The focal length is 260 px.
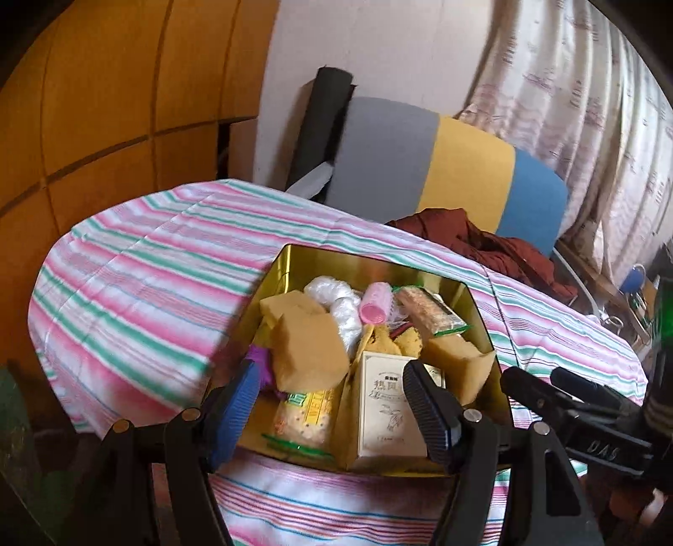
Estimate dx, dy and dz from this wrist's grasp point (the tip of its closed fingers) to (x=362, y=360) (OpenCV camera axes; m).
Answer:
(0.027, 0.023, 0.086)

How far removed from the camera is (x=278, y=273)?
34.3 centimetres

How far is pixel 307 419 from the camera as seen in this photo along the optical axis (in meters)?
0.196

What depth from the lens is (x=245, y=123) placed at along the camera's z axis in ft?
3.298

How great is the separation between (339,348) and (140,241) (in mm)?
427

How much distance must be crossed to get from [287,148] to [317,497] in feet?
4.757

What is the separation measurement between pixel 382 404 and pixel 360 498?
9.0cm

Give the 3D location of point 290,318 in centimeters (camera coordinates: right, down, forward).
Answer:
(-3.4, 2.1, 22.0)

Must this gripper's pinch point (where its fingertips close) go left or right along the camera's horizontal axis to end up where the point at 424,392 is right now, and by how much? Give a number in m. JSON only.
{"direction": "right", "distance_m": 0.036}

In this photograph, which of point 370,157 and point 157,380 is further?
point 370,157

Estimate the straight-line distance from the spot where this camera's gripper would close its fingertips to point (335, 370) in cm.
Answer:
8.3

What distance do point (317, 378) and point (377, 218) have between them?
94.4 centimetres

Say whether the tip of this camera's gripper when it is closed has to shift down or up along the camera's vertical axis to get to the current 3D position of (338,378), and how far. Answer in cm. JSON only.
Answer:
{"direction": "down", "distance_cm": 3.8}

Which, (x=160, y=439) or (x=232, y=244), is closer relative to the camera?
(x=160, y=439)

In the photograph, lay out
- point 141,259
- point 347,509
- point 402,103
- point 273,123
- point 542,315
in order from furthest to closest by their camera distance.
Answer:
1. point 273,123
2. point 402,103
3. point 542,315
4. point 141,259
5. point 347,509

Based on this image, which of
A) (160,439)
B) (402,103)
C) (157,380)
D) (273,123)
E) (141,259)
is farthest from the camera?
(273,123)

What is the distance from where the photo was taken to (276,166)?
1.306 meters

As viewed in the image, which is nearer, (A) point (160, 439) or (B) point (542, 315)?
(A) point (160, 439)

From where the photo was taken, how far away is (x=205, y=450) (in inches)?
2.40

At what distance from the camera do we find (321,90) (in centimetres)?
89.5

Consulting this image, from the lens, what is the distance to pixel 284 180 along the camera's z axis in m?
1.348

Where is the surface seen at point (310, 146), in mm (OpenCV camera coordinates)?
(-92, -660, 1023)

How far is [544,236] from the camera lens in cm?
90.1

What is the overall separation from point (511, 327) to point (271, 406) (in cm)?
42.1

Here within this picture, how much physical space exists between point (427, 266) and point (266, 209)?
14.29 inches

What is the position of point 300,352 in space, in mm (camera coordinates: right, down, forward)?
(-23, 46, 197)

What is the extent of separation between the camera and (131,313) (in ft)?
0.873
